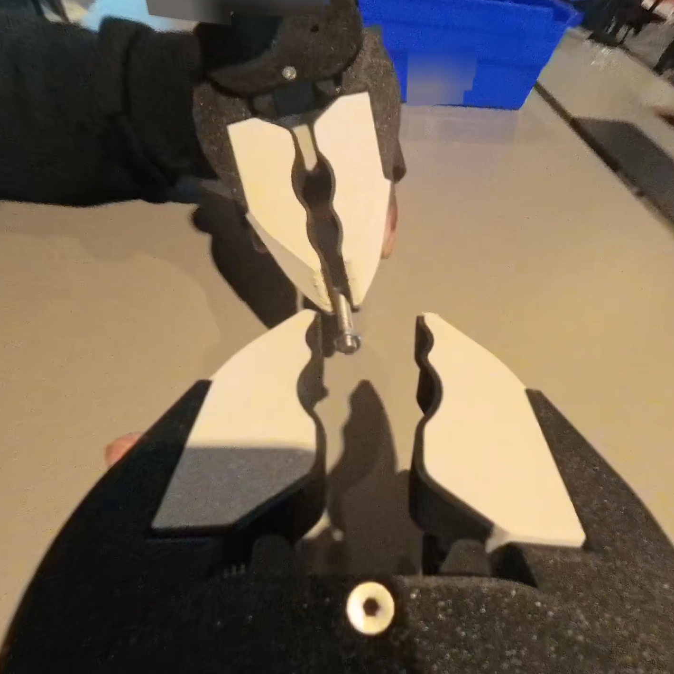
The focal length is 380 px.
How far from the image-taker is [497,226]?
0.32 metres

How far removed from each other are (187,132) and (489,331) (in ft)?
0.78

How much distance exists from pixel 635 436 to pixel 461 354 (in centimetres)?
19.0

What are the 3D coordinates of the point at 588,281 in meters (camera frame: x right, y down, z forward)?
(0.205, -0.045, 0.291)

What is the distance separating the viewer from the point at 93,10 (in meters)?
0.51

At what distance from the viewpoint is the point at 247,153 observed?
171mm

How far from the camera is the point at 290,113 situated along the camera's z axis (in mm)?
185

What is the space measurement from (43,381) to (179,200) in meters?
0.16

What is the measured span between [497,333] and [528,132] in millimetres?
331

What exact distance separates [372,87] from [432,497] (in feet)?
0.56

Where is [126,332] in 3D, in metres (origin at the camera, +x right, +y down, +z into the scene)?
(-0.118, -0.002, 0.230)

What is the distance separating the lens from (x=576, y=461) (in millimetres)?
69

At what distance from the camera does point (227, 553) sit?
0.211 ft

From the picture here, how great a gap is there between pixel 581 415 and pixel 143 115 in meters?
0.33

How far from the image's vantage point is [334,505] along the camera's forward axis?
180mm

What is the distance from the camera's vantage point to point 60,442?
191 millimetres

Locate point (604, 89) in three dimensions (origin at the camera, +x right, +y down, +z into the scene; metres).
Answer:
(0.418, -0.383, 0.560)

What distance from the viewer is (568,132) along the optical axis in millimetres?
453
